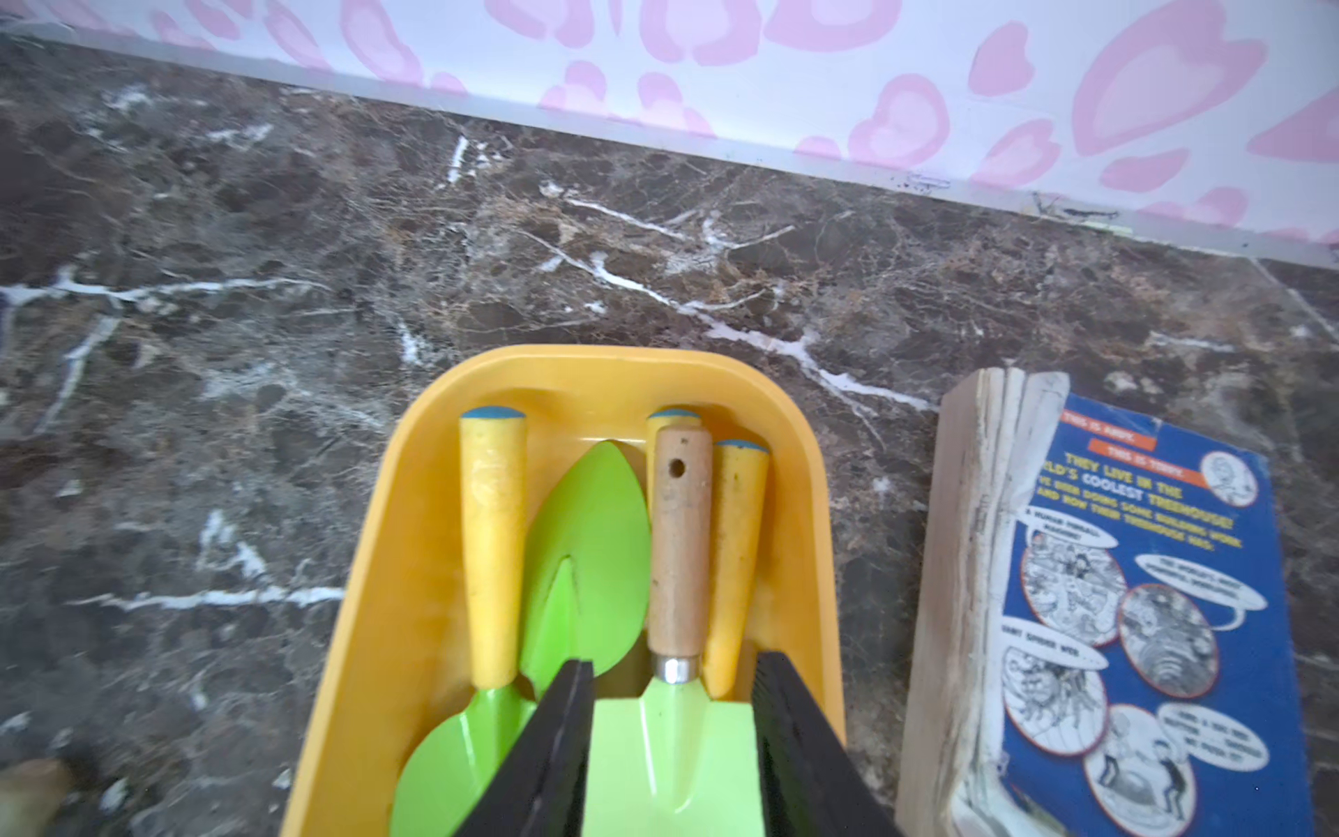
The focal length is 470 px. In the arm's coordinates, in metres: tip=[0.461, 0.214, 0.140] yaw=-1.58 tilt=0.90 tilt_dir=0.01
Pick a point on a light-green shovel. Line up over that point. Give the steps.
Light-green shovel: at (678, 566)
Spot straight below the gripper: (672, 672)
Gap right in the image ~ 0.003 m
Gap up in the image ~ 0.034 m
Image right, in the arm's axes = (cos(yaw), sin(yaw)) = (cos(-1.58), sin(-1.58)) = (-0.009, -1.000)
Image up, in the arm's axes = (-sin(yaw), cos(yaw)) = (1.000, -0.009)
Move = gap right * image right + gap up * image up = 0.003 * (-0.009, -1.000) + 0.034 * (1.000, -0.009) = (0.034, -0.003) m
Target = tip + move = (0.461, 0.214) + (0.034, -0.003) = (0.495, 0.211) m
Distance to move = sqrt(0.034**2 + (-0.003)**2) = 0.034 m
Lined up before the move (within 0.02 m)? 0.034 >= 0.02, so no
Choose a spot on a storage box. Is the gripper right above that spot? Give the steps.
Storage box: at (609, 358)
Spot straight below the gripper: (672, 672)
Gap right in the image ~ -0.025 m
Gap up in the image ~ 0.106 m
Image right, in the arm's axes = (cos(yaw), sin(yaw)) = (cos(-1.58), sin(-1.58)) = (-0.009, -1.000)
Image up, in the arm's axes = (-sin(yaw), cos(yaw)) = (1.000, -0.009)
Move = gap right * image right + gap up * image up = -0.025 * (-0.009, -1.000) + 0.106 * (1.000, -0.009) = (0.106, 0.024) m
Target = tip + move = (0.461, 0.214) + (0.106, 0.024) = (0.567, 0.238) m
Distance to move = sqrt(0.106**2 + 0.024**2) = 0.109 m
Lined up (within 0.02 m)? 0.109 >= 0.02, so no
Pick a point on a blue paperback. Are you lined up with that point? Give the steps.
Blue paperback: at (1131, 579)
Spot straight below the gripper: (672, 672)
Gap right in the image ~ 0.187 m
Gap up in the image ~ 0.034 m
Image right, in the arm's axes = (cos(yaw), sin(yaw)) = (cos(-1.58), sin(-1.58)) = (-0.009, -1.000)
Image up, in the arm's axes = (-sin(yaw), cos(yaw)) = (1.000, -0.009)
Move = gap right * image right + gap up * image up = 0.187 * (-0.009, -1.000) + 0.034 * (1.000, -0.009) = (0.032, -0.187) m
Target = tip + move = (0.461, 0.214) + (0.032, -0.187) = (0.493, 0.027) m
Distance to move = sqrt(0.032**2 + (-0.187)**2) = 0.190 m
Lined up (within 0.02 m)? 0.190 >= 0.02, so no
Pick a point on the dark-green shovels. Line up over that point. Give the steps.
Dark-green shovels: at (586, 552)
Spot straight below the gripper: (672, 672)
Gap right in the image ~ -0.035 m
Gap up in the image ~ 0.042 m
Image right, in the arm's axes = (cos(yaw), sin(yaw)) = (cos(-1.58), sin(-1.58)) = (-0.009, -1.000)
Image up, in the arm's axes = (-sin(yaw), cos(yaw)) = (1.000, -0.009)
Move = gap right * image right + gap up * image up = -0.035 * (-0.009, -1.000) + 0.042 * (1.000, -0.009) = (0.042, 0.035) m
Target = tip + move = (0.461, 0.214) + (0.042, 0.035) = (0.503, 0.249) m
Distance to move = sqrt(0.042**2 + 0.035**2) = 0.055 m
Lined up before the move (within 0.02 m)? 0.055 >= 0.02, so no
